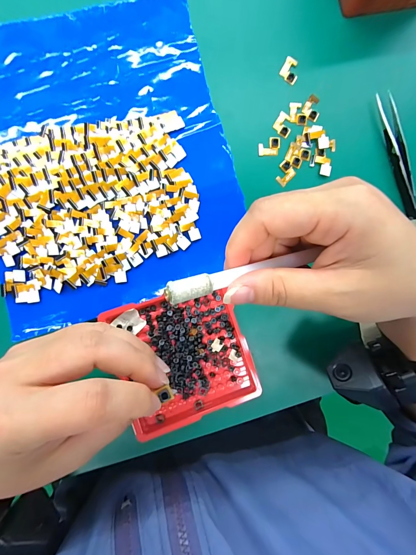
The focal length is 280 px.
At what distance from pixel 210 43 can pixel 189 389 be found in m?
0.28

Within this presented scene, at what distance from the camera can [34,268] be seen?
0.21m

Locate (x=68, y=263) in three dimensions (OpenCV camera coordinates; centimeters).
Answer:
(-10.5, -1.1, 21.0)

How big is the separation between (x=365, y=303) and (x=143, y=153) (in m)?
0.19

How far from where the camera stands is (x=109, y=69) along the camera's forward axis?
219 mm

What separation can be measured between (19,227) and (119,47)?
16.0 centimetres

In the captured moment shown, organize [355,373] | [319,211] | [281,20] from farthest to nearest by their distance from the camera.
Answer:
1. [281,20]
2. [355,373]
3. [319,211]

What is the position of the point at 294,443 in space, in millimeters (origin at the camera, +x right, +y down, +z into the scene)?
(86, 164, 275)

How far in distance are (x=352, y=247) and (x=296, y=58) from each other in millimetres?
201

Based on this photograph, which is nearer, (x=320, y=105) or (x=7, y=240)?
(x=7, y=240)

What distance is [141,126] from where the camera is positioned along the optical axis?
216 millimetres

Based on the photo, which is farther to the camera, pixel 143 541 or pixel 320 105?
pixel 320 105

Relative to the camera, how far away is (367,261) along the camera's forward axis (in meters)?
0.12

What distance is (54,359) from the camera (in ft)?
0.40

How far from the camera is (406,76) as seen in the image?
0.794 feet

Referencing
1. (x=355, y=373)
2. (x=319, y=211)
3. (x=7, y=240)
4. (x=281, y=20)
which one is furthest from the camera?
(x=281, y=20)

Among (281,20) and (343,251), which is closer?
(343,251)

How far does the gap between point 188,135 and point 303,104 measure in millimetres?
99

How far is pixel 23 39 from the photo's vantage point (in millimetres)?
213

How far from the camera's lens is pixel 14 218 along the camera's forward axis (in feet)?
0.68

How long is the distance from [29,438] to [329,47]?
1.084ft

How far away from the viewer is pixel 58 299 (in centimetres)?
20.9

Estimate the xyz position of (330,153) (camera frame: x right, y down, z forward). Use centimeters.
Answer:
(10.2, -10.3, 23.2)
